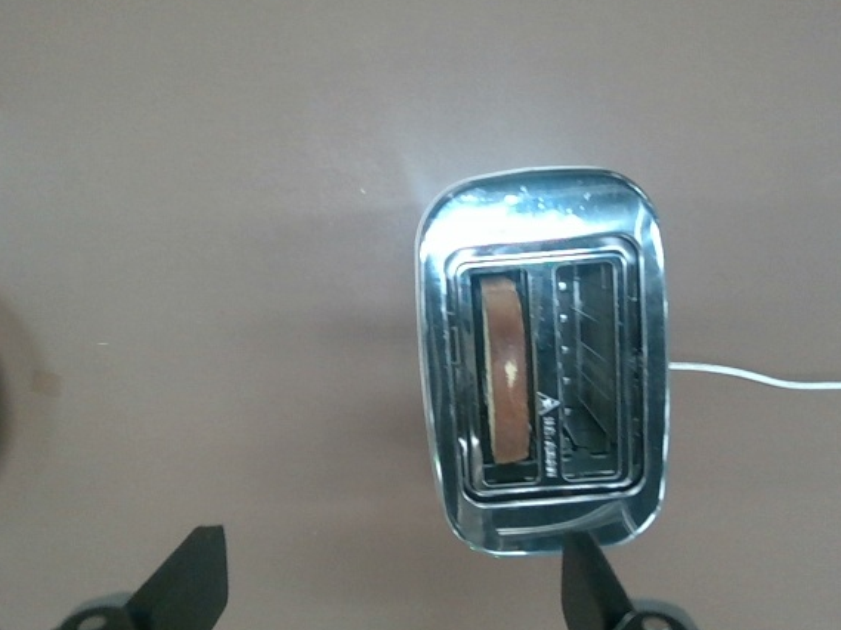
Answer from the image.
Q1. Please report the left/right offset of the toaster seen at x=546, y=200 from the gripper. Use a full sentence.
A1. The left-right offset of the toaster seen at x=546, y=200 with respect to the end effector is 77 mm to the right.

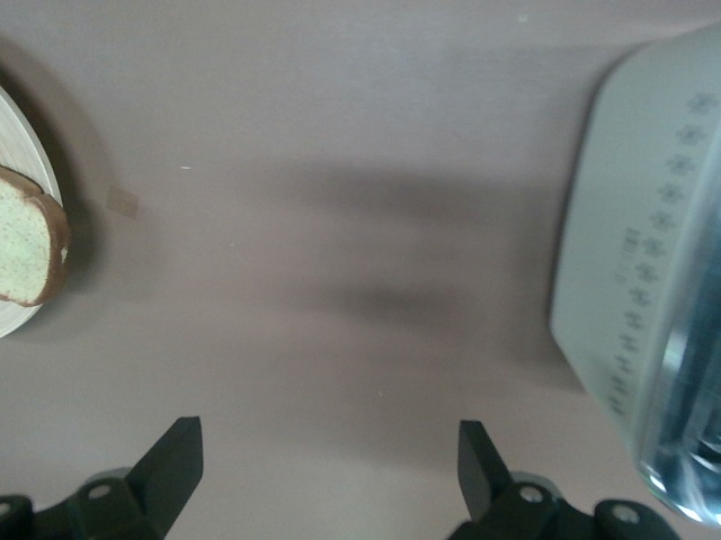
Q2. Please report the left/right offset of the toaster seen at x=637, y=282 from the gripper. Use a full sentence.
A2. The left-right offset of the toaster seen at x=637, y=282 with respect to the end effector is 156 mm to the right.

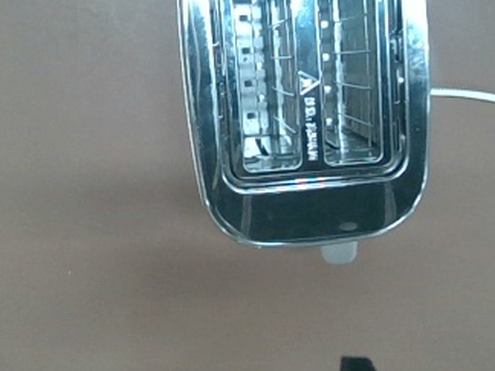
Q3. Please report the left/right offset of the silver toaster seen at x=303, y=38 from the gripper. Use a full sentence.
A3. The left-right offset of the silver toaster seen at x=303, y=38 with respect to the end effector is 71 mm to the right.

